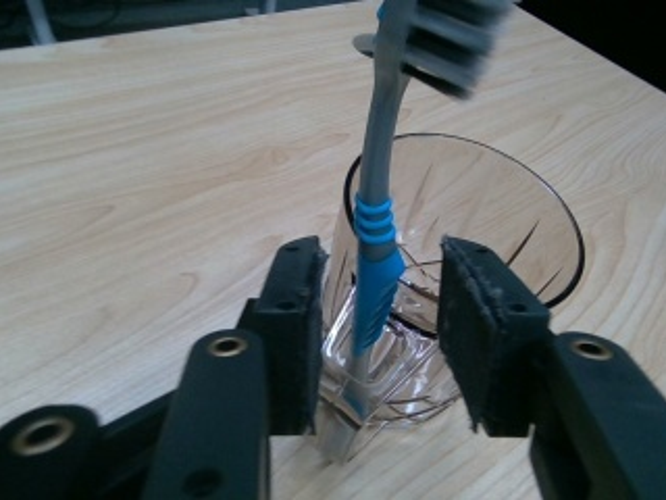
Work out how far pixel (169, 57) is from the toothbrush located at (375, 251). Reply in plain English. The vector from pixel (169, 57) to the toothbrush located at (375, 251) has a length of 32.8 cm.
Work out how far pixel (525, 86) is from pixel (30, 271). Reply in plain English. The vector from pixel (525, 86) to pixel (30, 271) has a length of 41.3 cm.
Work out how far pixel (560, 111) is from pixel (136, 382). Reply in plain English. The vector from pixel (560, 111) to pixel (136, 382) has a length of 39.6 cm.
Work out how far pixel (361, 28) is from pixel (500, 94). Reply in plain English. The vector from pixel (361, 28) to pixel (500, 94) has a length of 14.7 cm.
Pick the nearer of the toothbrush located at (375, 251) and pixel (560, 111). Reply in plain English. For the toothbrush located at (375, 251) versus pixel (560, 111), closer to the camera is the toothbrush located at (375, 251).
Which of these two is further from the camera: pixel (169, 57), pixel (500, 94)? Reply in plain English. Out of pixel (169, 57) and pixel (500, 94), the one further from the camera is pixel (500, 94).
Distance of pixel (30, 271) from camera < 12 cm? No
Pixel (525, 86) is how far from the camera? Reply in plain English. The camera sees pixel (525, 86) at a depth of 41.4 cm.
